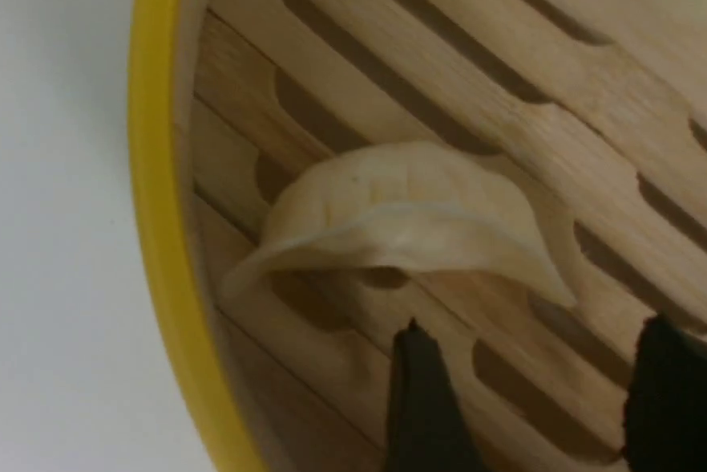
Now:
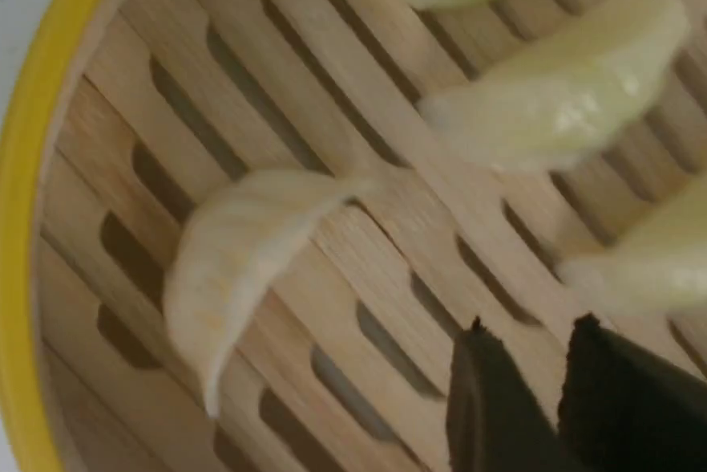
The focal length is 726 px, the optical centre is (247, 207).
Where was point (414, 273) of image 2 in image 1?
[641, 176]
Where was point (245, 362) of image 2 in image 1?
[447, 312]
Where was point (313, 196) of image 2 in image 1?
[495, 98]
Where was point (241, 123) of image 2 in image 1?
[392, 29]
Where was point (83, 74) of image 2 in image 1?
[207, 8]
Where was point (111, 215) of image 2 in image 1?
[263, 156]
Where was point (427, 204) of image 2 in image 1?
[643, 84]
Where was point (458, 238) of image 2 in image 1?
[692, 121]
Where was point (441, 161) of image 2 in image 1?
[653, 28]
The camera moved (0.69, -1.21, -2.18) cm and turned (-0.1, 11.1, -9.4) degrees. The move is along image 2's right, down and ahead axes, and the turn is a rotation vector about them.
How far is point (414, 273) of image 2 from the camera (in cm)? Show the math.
Same point in image 1: (641, 176)
Lens distortion: small
Corrected for the turn = (641, 176) rotated by (0.1, -11.1, 9.4) degrees = (475, 226)
Parallax in x = 475 - 414 = 61 px
Pixels from centre = 475 - 247 = 228 px
Depth = (focal length · move right - pixels from centre · move ahead) / parallax = (726 · 0.69 - 228 · (-2.18)) / 61 = (500.94 - (-497.04)) / 61 = 997.98 / 61 = 16.4 cm
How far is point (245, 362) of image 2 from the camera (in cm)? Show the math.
Same point in image 1: (447, 312)
Lens distortion: small
Corrected for the turn = (447, 312) rotated by (0.1, -11.1, 9.4) degrees = (283, 326)
Parallax in x = 283 - 245 = 38 px
Pixels from centre = 283 - 247 = 36 px
Depth = (focal length · move right - pixels from centre · move ahead) / parallax = (726 · 0.69 - 36 · (-2.18)) / 38 = (500.94 - (-78.48)) / 38 = 579.42 / 38 = 15.2 cm
